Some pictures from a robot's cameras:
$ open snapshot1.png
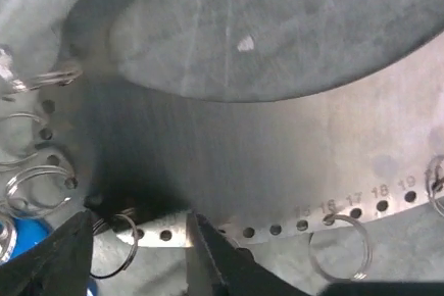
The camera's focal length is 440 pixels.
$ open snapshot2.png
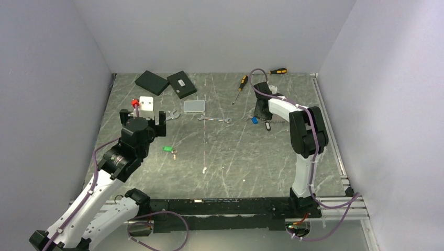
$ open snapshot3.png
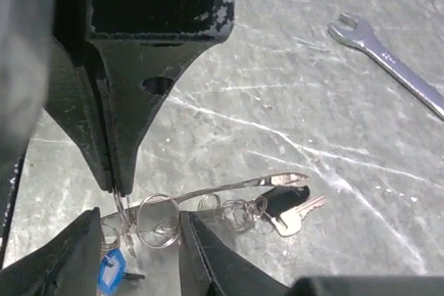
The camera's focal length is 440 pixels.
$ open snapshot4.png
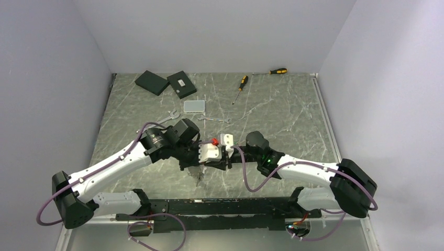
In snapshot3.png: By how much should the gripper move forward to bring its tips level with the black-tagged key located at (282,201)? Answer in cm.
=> 12.5 centimetres forward.
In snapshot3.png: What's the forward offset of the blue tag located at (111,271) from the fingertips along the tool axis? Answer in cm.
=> The blue tag located at (111,271) is 5.6 centimetres ahead.
